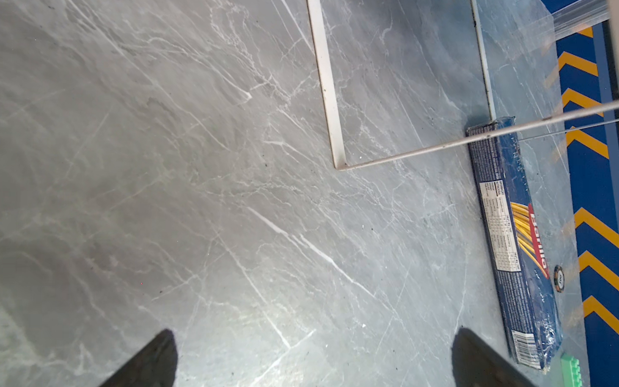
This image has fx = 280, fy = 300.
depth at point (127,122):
14.5 centimeters.
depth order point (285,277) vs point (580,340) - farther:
Point (580,340).
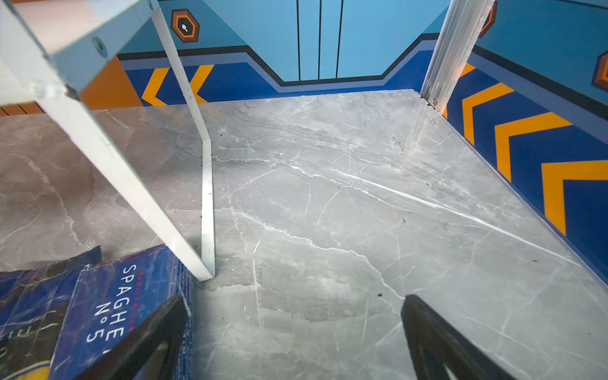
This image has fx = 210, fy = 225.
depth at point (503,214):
21.7 centimeters.
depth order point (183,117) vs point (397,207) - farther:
Point (183,117).
